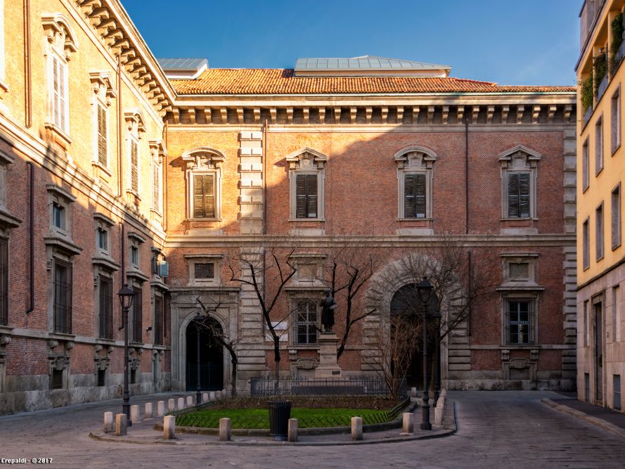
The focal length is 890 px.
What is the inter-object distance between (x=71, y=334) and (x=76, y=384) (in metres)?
1.78

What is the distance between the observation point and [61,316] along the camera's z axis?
2890cm

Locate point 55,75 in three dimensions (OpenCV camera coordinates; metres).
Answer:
(-8.17, -5.05, 28.43)

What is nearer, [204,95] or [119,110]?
[119,110]

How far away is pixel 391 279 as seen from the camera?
42413mm

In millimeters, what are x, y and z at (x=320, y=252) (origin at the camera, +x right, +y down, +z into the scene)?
(366, 832, 42280)

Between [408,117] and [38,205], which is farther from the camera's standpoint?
[408,117]

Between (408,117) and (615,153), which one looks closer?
(615,153)

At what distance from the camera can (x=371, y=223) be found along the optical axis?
4273 cm

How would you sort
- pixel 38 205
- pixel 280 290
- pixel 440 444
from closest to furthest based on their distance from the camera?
pixel 440 444, pixel 38 205, pixel 280 290

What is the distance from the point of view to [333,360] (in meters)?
32.8

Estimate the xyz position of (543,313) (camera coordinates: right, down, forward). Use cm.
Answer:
(1085, 370, 4196)

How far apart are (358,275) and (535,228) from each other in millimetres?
8714

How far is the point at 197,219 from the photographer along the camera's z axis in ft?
141

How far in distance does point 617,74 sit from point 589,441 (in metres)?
12.9

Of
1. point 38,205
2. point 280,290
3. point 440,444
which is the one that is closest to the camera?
point 440,444

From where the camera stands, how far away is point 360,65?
168ft

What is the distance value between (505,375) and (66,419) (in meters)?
23.8

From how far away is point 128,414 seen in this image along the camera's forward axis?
74.2ft

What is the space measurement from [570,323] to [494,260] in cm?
457

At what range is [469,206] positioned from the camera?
42669 millimetres

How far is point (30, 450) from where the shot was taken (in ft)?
53.8

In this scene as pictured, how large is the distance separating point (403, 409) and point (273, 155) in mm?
19760
